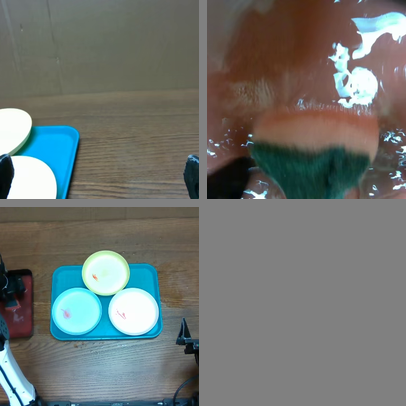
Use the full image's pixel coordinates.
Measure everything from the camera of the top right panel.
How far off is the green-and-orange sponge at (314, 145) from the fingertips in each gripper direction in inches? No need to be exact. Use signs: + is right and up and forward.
[0, 1, 0]

